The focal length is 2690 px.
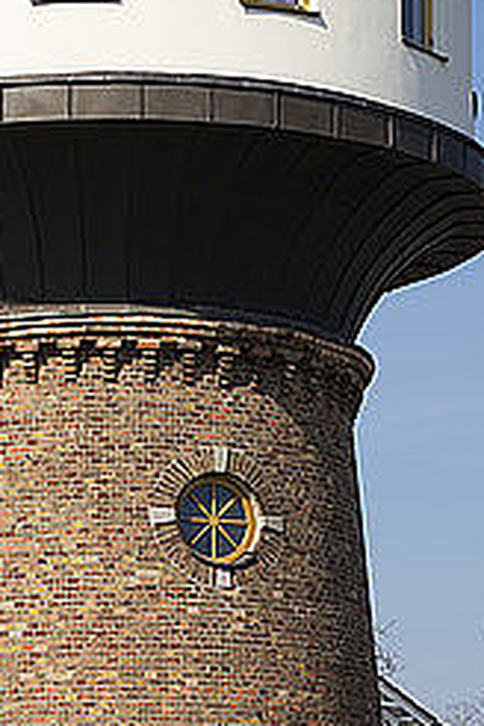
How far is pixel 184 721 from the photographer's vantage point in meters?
20.1

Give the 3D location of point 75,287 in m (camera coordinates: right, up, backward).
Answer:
(-1.27, 0.57, -20.50)

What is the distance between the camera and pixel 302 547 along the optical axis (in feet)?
69.3

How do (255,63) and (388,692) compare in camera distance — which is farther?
(388,692)

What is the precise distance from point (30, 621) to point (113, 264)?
2.78 meters

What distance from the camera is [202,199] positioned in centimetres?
2041

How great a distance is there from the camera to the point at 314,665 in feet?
68.8

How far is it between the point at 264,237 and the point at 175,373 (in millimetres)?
1266

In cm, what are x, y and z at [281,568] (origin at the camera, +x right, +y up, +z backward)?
(31, -159, -2092)

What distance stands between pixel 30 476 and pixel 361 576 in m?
3.16

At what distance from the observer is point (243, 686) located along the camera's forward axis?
20.4 metres

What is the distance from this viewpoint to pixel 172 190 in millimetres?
20307

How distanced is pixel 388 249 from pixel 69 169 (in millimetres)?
3067

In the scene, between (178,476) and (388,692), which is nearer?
(178,476)

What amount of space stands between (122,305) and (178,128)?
5.00 feet

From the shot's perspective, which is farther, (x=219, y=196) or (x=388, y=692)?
(x=388, y=692)

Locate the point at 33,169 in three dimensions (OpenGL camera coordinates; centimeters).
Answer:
(-156, 145, -2010)

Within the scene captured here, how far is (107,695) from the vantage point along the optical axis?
20.0 meters

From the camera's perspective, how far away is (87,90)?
1972 cm

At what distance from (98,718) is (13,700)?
0.67 metres

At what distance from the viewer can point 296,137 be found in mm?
20078
